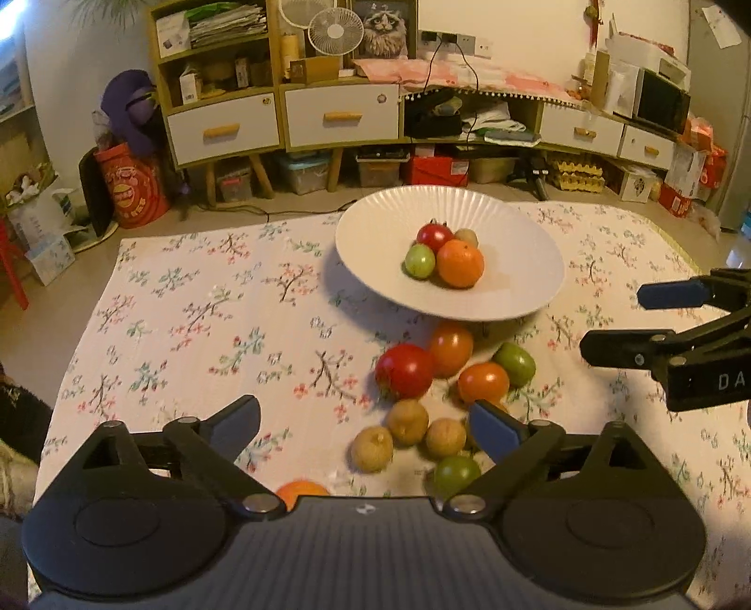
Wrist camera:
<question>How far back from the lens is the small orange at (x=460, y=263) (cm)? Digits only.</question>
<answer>28.1</answer>
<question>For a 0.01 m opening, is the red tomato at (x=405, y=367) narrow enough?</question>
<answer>no</answer>
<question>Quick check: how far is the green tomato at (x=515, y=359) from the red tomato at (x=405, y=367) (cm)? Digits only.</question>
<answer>7.9</answer>
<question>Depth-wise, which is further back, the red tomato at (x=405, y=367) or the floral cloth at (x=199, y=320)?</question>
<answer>floral cloth</answer>
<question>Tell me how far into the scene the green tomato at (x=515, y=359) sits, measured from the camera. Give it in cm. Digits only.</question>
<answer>22.5</answer>
